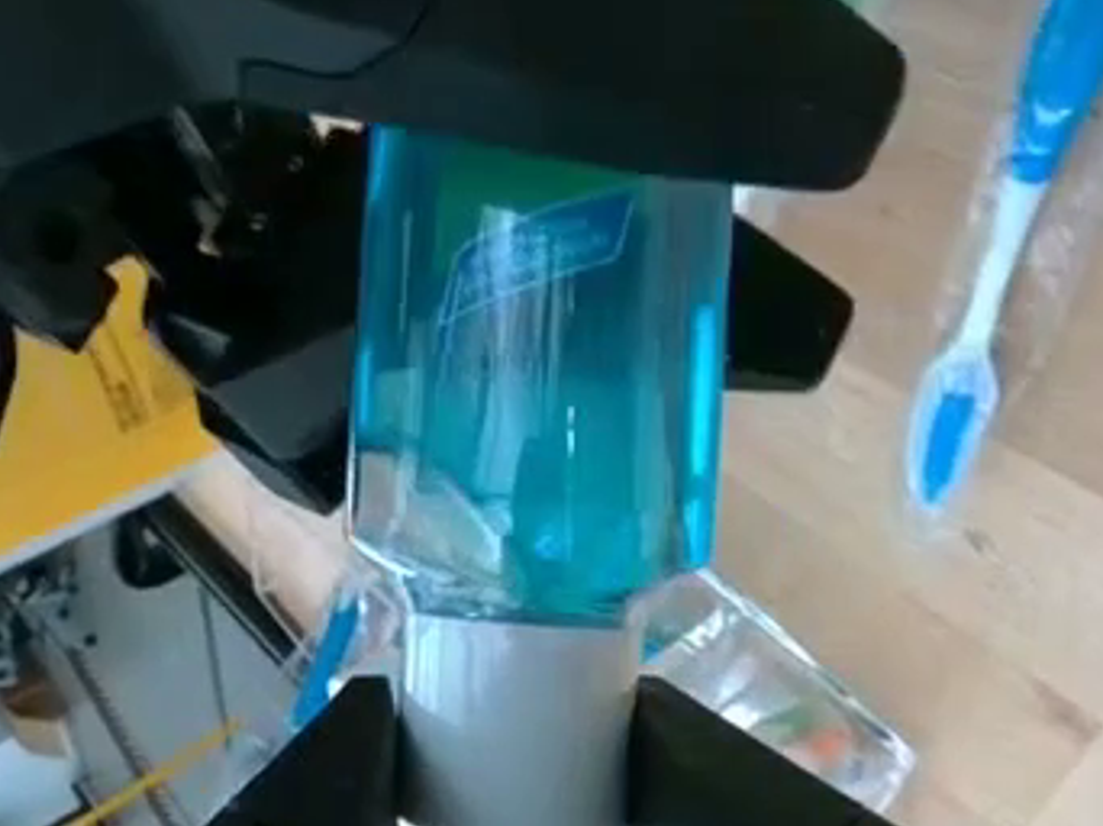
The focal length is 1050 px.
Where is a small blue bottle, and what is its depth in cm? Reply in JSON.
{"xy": [546, 262], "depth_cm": 9.0}
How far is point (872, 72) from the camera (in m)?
0.08
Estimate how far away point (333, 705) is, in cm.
9.9
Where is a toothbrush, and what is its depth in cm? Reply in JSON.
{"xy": [1085, 24], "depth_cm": 15.4}
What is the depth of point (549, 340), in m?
0.09
